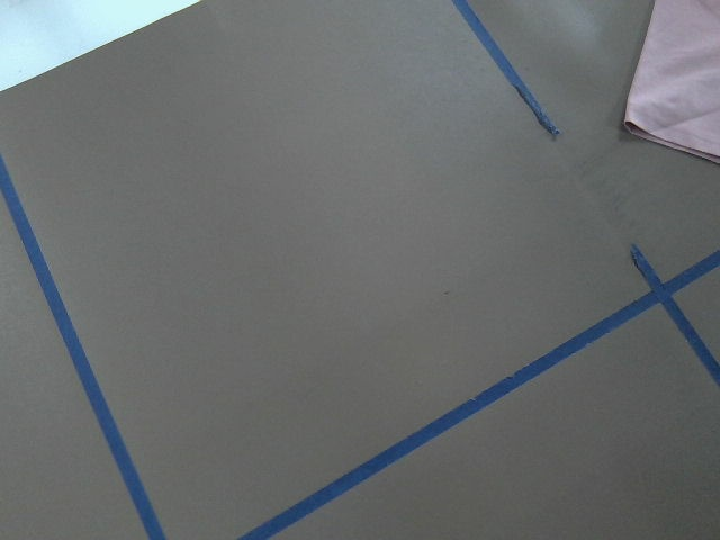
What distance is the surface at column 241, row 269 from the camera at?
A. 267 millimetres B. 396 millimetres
B. 396 millimetres
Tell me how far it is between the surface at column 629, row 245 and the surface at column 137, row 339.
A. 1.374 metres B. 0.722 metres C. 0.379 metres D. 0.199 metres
C. 0.379 metres
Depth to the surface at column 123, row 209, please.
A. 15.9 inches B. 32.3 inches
A. 15.9 inches
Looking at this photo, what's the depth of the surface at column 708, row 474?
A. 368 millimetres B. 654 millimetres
A. 368 millimetres
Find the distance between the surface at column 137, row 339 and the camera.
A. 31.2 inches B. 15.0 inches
B. 15.0 inches
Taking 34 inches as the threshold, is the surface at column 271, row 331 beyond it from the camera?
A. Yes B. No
B. No
